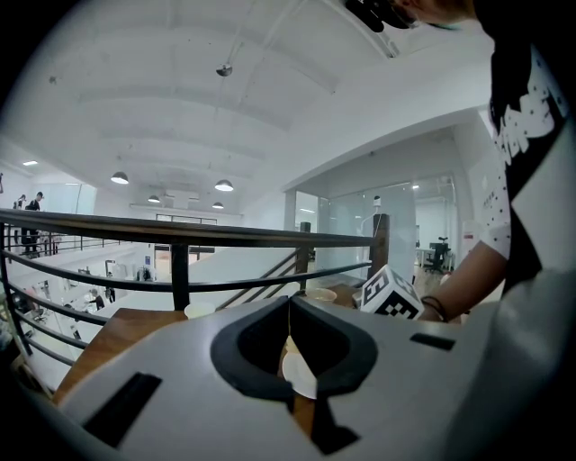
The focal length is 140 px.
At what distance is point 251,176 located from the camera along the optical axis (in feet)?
16.664

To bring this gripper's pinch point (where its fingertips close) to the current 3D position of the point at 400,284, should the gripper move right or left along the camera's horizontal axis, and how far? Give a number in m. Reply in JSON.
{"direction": "right", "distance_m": 0.148}

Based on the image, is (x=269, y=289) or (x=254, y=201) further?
(x=254, y=201)

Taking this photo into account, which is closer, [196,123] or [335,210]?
[196,123]

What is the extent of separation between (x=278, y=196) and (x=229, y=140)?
2164 mm

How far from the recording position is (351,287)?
69.5 centimetres

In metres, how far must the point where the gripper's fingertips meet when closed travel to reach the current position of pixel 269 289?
2.328

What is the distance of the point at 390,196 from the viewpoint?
2779 millimetres

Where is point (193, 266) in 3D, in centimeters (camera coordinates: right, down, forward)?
(-126.9, 49.7, 159.0)

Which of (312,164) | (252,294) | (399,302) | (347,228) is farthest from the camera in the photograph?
(347,228)

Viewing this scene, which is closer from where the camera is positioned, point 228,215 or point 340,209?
point 340,209

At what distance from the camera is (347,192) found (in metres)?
3.700

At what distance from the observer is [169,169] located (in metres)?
3.743

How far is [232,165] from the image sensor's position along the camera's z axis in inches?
173.26

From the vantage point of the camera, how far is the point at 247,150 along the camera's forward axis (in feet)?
12.266

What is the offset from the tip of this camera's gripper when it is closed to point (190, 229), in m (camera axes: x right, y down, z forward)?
(-0.350, -0.057, 0.312)

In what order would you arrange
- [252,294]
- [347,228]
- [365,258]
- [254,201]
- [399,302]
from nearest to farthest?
[399,302] < [365,258] < [252,294] < [347,228] < [254,201]

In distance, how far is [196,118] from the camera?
229.7 cm

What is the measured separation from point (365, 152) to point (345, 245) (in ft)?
4.990

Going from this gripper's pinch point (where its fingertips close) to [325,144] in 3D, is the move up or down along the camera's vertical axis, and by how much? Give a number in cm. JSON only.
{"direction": "up", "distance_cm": 148.6}

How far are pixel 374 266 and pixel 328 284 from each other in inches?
81.88

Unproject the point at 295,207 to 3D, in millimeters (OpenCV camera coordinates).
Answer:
(244, -642, 3787)

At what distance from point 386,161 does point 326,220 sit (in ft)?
8.176

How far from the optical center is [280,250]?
2436mm

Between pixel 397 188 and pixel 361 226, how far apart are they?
1330 mm

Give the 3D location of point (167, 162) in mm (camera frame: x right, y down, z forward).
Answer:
(-4084, -2328, 3473)

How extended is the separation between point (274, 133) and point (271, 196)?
1.831m
